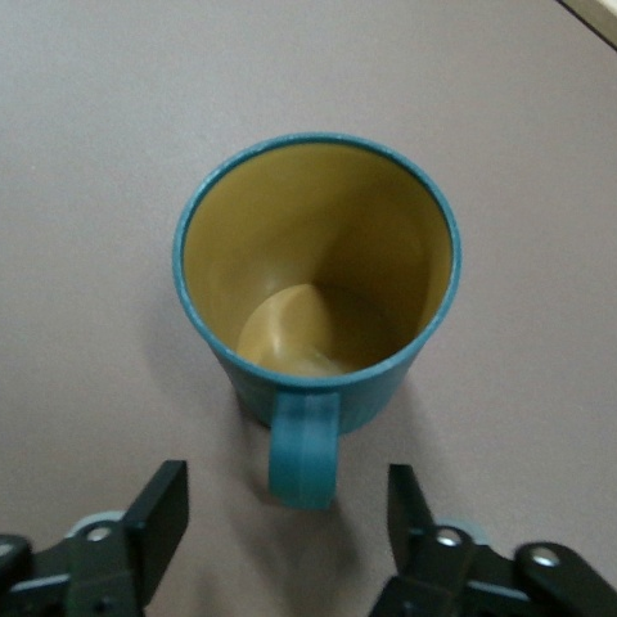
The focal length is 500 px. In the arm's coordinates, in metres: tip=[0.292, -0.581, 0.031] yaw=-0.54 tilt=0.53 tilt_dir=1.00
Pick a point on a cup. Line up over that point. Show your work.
Cup: pixel (316, 253)
Going straight down, the gripper lands at: (287, 502)
Offset right in the image ≈ 0.011 m
Offset up in the image ≈ 0.102 m
Image right, in the arm's axes = (cos(yaw), sin(yaw)) = (cos(-0.54), sin(-0.54)) = (0.858, -0.514)
Image up, in the arm's axes = (-sin(yaw), cos(yaw)) = (0.514, 0.858)
Move = offset right × image right + offset up × image up = 0.011 × (0.858, -0.514) + 0.102 × (0.514, 0.858) = (0.062, 0.082) m
Target = tip + move = (0.292, -0.581) + (0.062, 0.082) = (0.354, -0.499) m
Distance to move = √(0.062² + 0.082²) = 0.103 m
Lined up before the move (within 0.02 m)? 0.103 ≥ 0.02, so no
